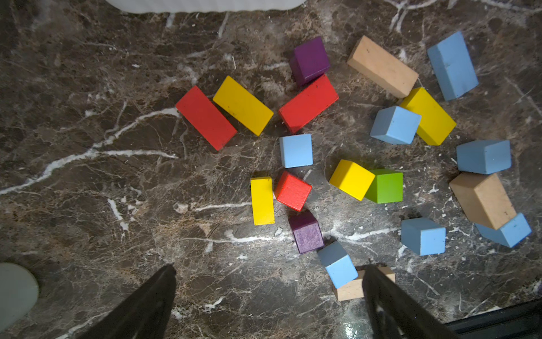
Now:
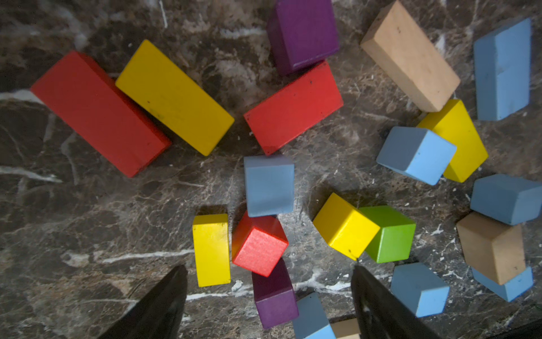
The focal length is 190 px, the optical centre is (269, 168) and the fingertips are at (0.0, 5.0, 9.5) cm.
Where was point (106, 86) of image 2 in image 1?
[209, 101]
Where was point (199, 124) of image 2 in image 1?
[254, 116]
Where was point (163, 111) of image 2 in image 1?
[236, 111]
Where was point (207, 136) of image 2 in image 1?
[259, 123]
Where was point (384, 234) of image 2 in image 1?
[379, 181]
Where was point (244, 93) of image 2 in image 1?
[278, 99]
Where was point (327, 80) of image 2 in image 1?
[327, 84]
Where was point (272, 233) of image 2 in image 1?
[300, 179]
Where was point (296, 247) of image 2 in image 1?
[319, 202]
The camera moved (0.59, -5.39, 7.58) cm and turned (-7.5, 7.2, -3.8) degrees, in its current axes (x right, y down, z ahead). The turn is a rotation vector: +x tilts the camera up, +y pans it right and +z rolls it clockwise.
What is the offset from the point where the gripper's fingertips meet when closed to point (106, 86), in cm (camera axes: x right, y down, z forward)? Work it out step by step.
Same point in image 1: (209, 101)
Lens distortion: small
Corrected for the turn = (209, 101) rotated by (7.5, -7.2, 3.8) degrees = (183, 62)
Parallax in x = 183 - 106 = 77 px
Pixels from centre = 183 - 269 = -86 px
Depth = (focal length × move right - pixels from centre × move ahead) / parallax = (190 × 0.59 - (-86) × 7.58) / 77 = (112.1 - (-651.88)) / 77 = 763.98 / 77 = 9.9 cm
Right of the camera ≈ -8.5 cm
Down from the camera ≈ -4.0 cm
Offset = (right, down, depth) - fingertips = (-8.5, -4.0, 9.9) - (0.0, 5.0, 9.5) = (-8.5, -9.0, 0.4) cm
Would the fingertips close on that exact spot? no
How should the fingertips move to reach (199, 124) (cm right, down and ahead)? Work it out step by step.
Same point in image 1: (254, 116)
Lens distortion: small, but non-square pixels can throw off triangulation
Depth ≈ 11.3 cm
Right of the camera = (x - centre x) × depth / focal length = (199 - 269) × 11.3 / 190 = -4.2 cm
Down from the camera = (y - centre y) × depth / focal length = (124 - 168) × 11.3 / 190 = -2.6 cm
Offset = (right, down, depth) - fingertips = (-4.2, -2.6, 11.3) - (0.0, 5.0, 9.5) = (-4.2, -7.6, 1.8) cm
Would the fingertips close on that exact spot? no
